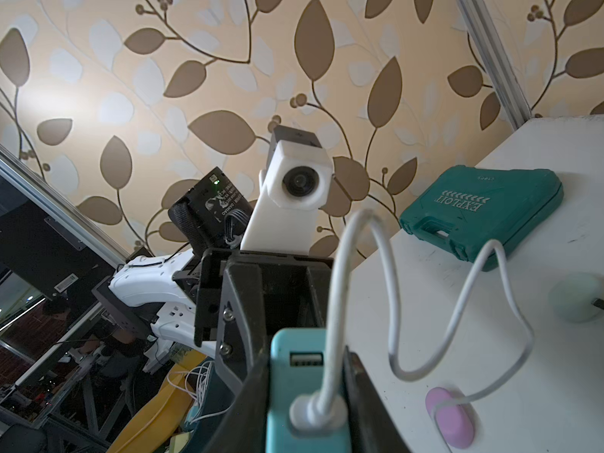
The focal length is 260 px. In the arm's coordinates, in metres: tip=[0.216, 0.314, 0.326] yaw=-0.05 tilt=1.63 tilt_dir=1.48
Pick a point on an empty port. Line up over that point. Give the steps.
Empty port: pixel (305, 358)
Spot straight below the gripper: (304, 370)
Error right in the image ≈ 0.007 m
Error up in the image ≈ -0.003 m
Image right, in the arm's axes = (cos(yaw), sin(yaw)) = (cos(-0.05), sin(-0.05)) = (0.999, -0.050)
Image up, in the arm's axes = (-sin(yaw), cos(yaw)) = (0.050, 0.999)
Move = error right * image right + error up * image up = 0.007 * (0.999, -0.050) + (-0.003) * (0.050, 0.999) = (0.007, -0.003) m
Goal = tip + move = (0.216, 0.314) + (0.007, -0.003) = (0.223, 0.311) m
Distance to move = sqrt(0.007^2 + (-0.003)^2) = 0.008 m
Lined up before moving (within 0.02 m)? 0.008 < 0.02, so yes
